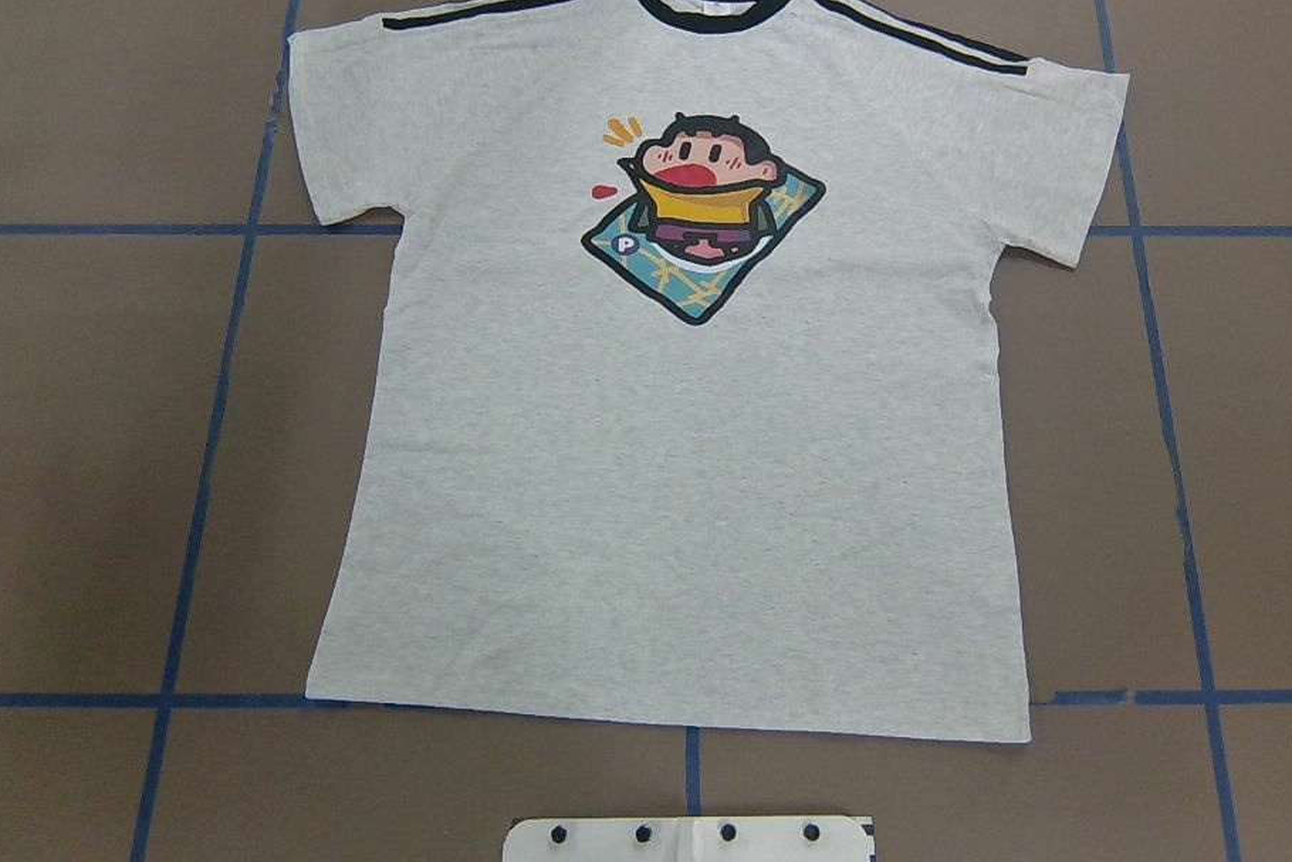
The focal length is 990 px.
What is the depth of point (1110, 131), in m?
0.93
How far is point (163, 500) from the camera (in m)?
0.81
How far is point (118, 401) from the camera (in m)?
0.83
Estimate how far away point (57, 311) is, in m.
0.86
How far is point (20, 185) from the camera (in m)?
0.90
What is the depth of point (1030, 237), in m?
0.89
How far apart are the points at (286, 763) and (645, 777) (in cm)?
26.7
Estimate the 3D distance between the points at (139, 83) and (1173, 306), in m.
0.98
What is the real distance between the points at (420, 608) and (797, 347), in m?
0.37
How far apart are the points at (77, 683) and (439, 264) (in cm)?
42.7
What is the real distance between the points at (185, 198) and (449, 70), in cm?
26.5
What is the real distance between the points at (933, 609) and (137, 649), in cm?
61.6
